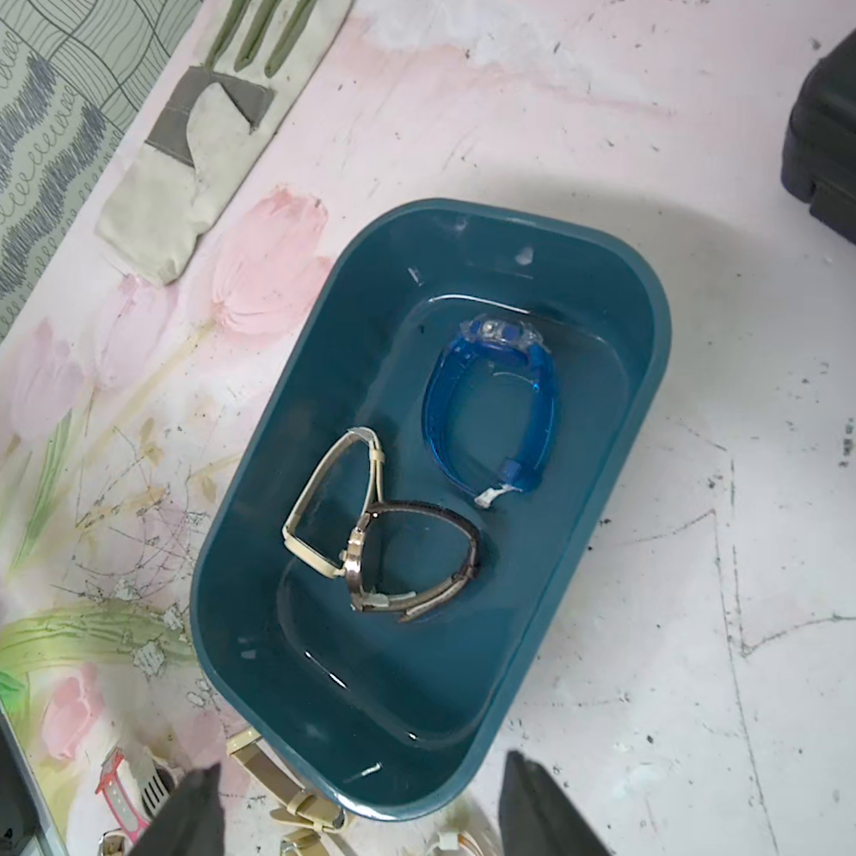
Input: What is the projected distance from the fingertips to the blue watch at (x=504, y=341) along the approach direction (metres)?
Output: 0.208 metres along the approach axis.
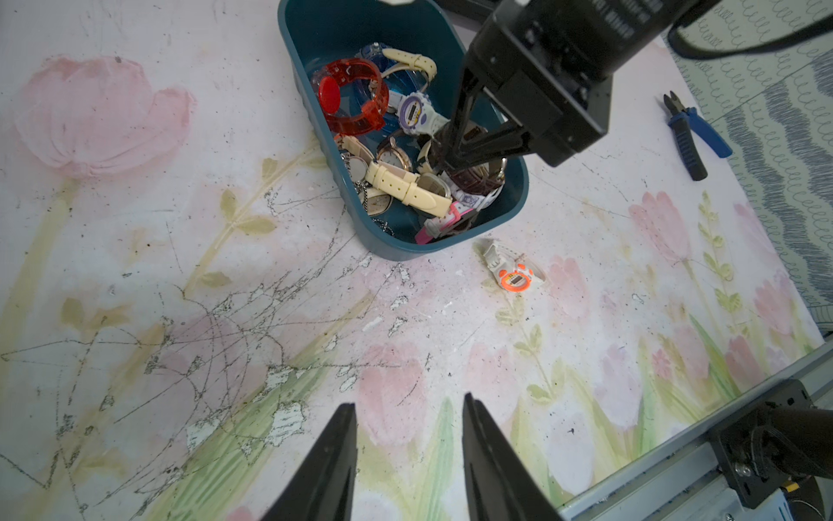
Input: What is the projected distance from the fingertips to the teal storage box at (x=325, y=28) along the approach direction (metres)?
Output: 0.275 metres along the approach axis.
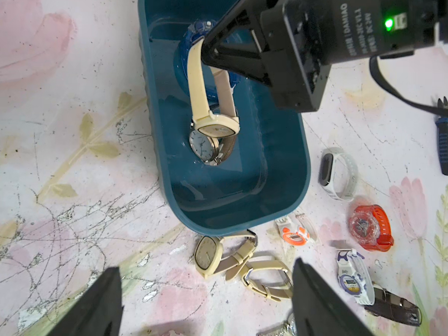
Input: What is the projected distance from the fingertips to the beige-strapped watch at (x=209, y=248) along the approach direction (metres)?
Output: 0.120 metres along the approach axis.
